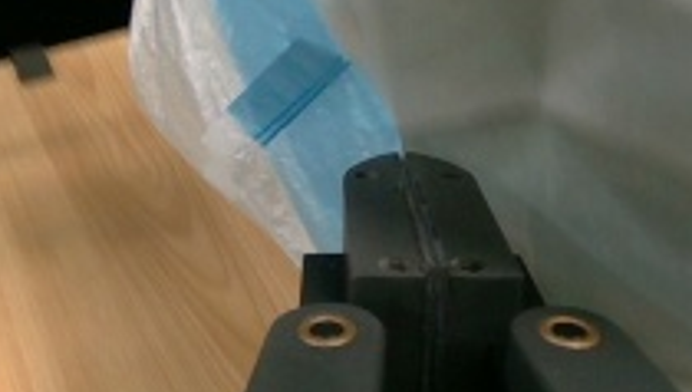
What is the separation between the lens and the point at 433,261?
0.269 ft

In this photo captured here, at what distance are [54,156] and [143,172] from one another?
0.052 metres

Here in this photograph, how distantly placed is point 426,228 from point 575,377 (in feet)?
0.098

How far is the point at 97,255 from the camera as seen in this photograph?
11.91 inches

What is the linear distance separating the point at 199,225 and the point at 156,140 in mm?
77

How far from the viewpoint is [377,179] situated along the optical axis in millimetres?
114

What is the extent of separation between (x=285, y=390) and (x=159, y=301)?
0.229 meters

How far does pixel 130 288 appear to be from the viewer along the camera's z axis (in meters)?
0.287

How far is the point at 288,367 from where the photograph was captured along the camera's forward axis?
65 mm

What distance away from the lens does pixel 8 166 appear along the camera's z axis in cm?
35.6

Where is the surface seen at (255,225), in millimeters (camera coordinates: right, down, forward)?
(-40, 13, 315)

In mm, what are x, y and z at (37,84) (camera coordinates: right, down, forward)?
(-183, -67, 422)

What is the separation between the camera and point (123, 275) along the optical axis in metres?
0.292

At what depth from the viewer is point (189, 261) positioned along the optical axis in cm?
29.7

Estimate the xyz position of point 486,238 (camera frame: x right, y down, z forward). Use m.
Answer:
(0.017, 0.005, 0.088)

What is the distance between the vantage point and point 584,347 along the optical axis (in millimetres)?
70
